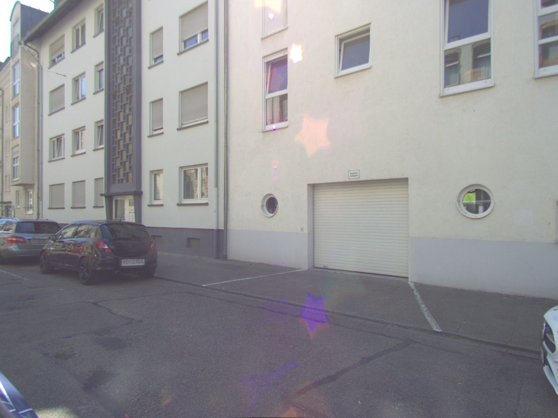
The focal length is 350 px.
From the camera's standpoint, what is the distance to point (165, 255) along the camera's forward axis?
495 inches

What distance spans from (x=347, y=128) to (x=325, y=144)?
704mm

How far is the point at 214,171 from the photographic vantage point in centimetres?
1177

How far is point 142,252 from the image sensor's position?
27.6 feet

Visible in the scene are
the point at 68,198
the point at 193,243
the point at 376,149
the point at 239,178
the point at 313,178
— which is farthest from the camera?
the point at 68,198

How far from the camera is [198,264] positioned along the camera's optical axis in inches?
419

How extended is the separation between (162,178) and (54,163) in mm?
11426

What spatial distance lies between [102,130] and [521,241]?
18.1 m

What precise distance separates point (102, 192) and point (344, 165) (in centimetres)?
1302

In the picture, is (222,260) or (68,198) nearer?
(222,260)

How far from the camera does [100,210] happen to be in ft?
55.4

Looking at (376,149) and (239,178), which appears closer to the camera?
(376,149)

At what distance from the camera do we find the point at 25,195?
2431cm

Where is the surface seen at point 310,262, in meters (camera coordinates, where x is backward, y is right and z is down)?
(-9.55, 0.85, 1.42)

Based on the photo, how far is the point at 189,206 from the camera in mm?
12603

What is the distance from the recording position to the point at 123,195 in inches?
611

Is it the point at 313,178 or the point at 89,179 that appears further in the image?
the point at 89,179

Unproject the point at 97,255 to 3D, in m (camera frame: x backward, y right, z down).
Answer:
(-7.67, -4.05, 1.00)

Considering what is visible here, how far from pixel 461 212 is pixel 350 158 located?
2806mm

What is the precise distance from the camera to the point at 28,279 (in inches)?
321

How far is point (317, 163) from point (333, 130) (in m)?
0.92

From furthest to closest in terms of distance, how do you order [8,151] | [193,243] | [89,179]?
[8,151] > [89,179] > [193,243]

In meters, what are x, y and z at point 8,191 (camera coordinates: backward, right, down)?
(-27.39, -21.60, -1.36)
